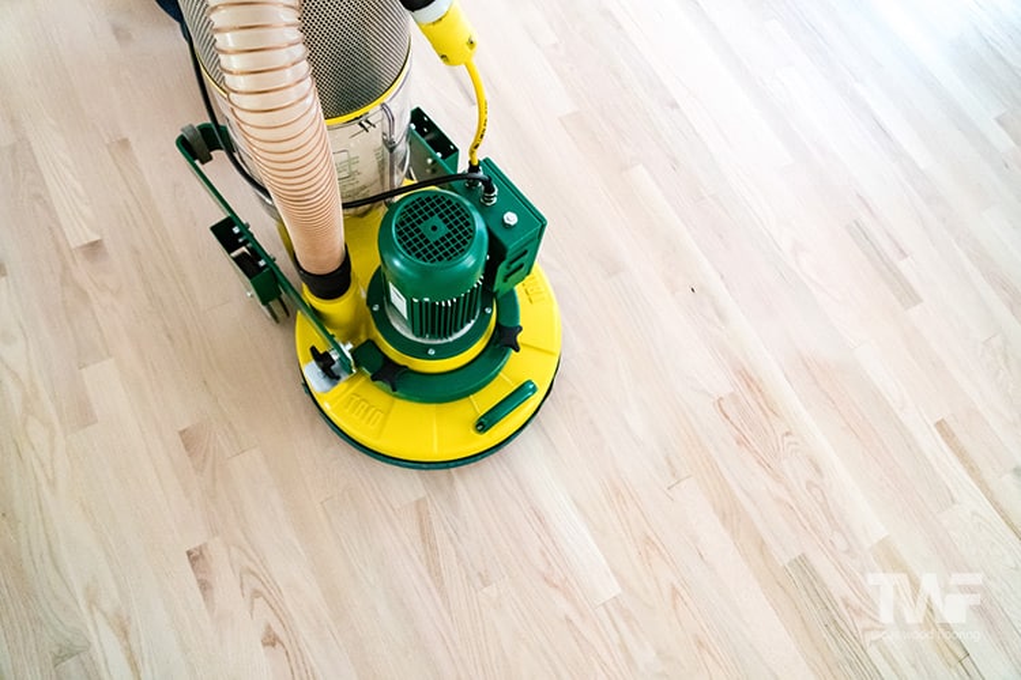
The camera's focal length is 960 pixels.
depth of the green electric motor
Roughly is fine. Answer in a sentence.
The green electric motor sits 149 cm from the camera.
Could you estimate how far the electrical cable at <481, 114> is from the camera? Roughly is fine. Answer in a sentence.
The depth of the electrical cable at <481, 114> is 159 cm.
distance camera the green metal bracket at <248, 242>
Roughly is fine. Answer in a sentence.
The distance from the camera to the green metal bracket at <248, 242> is 168 cm.
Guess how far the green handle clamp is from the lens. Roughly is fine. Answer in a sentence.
Looking through the camera, the green handle clamp is about 178 cm away.
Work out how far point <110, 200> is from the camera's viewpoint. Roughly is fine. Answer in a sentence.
The depth at point <110, 200> is 205 cm.
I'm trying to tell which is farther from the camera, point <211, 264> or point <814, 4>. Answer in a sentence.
Of the two, point <211, 264> and point <814, 4>, the farther is point <814, 4>.
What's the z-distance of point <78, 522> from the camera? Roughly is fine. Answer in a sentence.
The camera sees point <78, 522> at a depth of 180 cm.
